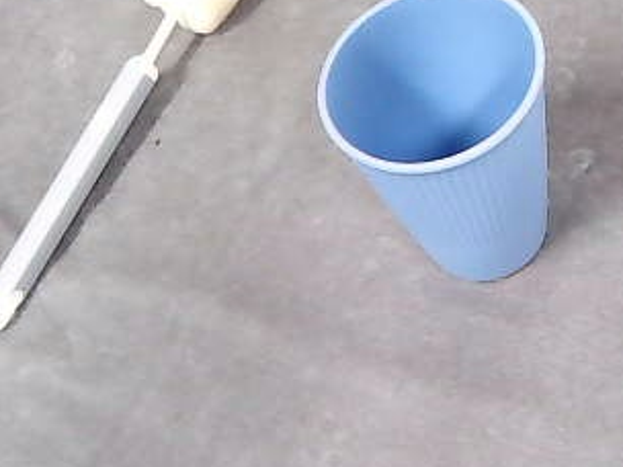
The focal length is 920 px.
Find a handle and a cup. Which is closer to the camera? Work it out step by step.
Handle: at (138, 74), depth ≈ 49.3 cm
Cup: at (435, 78), depth ≈ 36.6 cm
Depths: 36.6 < 49.3
Closer to the camera: cup
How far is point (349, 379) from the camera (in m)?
0.40
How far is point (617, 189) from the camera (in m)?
0.41
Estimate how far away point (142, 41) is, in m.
0.53
